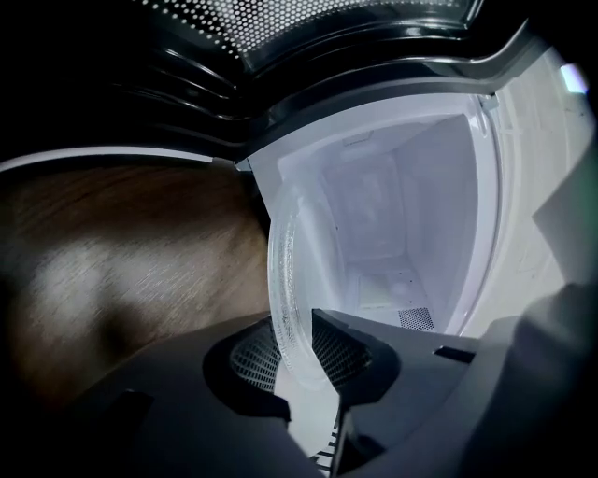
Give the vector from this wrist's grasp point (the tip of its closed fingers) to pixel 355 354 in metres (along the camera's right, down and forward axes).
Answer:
(0.020, 0.003, -0.053)

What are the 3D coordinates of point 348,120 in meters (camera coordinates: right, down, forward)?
(0.037, -0.091, 0.085)

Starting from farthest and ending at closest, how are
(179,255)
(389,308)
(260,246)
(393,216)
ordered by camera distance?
(393,216) → (389,308) → (260,246) → (179,255)

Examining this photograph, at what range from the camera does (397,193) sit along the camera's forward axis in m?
0.295

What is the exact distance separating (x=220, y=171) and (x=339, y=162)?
0.930 ft

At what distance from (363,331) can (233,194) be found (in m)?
0.155

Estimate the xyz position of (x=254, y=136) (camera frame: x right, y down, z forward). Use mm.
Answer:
(-32, -77, 88)

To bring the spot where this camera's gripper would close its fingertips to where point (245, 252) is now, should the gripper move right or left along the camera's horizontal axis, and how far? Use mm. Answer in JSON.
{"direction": "left", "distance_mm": 63}

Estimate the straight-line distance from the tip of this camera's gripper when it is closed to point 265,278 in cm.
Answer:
7.0

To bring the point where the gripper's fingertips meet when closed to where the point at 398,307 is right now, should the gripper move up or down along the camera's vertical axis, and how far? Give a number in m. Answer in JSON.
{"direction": "down", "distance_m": 0.073}

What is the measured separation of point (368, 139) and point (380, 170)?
99mm

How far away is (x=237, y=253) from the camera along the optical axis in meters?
0.130

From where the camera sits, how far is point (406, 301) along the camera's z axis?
224mm

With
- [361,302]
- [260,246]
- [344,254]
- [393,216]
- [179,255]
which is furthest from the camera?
[344,254]

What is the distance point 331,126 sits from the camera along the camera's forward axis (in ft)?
0.298

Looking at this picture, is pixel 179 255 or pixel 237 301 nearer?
pixel 179 255

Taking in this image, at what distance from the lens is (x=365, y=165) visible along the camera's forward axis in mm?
306

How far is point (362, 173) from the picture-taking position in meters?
0.322

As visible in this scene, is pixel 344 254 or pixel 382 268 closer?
pixel 382 268

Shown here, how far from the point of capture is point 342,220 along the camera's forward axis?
0.391 meters

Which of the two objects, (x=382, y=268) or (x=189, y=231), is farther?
(x=382, y=268)

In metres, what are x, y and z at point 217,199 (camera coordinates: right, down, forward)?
(-0.074, -0.038, 0.116)

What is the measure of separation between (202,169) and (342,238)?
37.9cm

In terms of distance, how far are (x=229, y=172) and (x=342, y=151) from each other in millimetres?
245

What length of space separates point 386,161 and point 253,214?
0.330 metres

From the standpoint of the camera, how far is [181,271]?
0.081 metres

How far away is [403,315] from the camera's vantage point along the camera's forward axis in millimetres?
203
